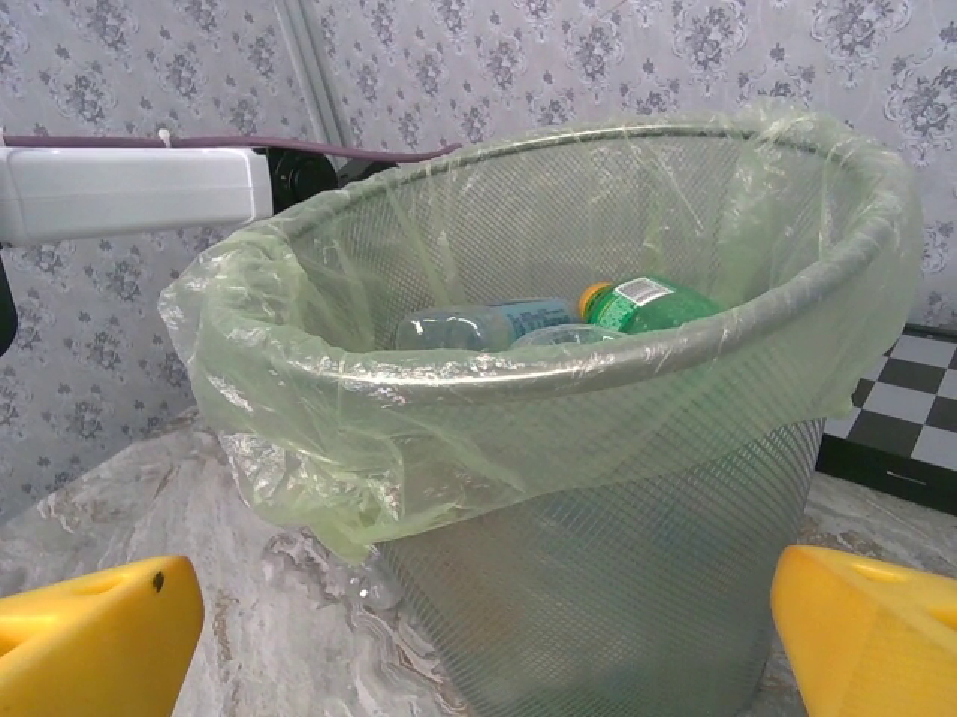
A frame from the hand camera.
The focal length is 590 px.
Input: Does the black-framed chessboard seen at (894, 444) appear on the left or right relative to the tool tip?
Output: right
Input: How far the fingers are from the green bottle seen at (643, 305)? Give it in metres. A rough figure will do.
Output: 0.19
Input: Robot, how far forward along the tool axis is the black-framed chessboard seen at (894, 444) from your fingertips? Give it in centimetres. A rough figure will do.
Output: 28
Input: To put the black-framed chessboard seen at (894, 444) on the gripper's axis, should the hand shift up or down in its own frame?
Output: down
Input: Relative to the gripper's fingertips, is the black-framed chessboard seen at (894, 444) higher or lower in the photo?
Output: higher
